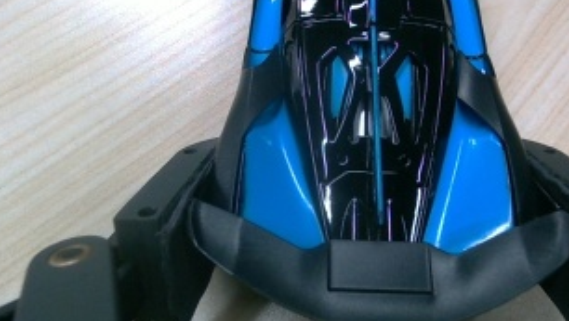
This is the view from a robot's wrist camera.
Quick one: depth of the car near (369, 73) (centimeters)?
The depth is 7.4 centimeters.
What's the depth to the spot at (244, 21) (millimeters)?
About 141 millimeters from the camera.
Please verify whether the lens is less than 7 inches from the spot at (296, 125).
Yep
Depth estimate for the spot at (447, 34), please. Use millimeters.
Around 78 millimeters.
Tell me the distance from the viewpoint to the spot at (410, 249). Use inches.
I'd say 2.4 inches.
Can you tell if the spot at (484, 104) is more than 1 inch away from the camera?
Yep
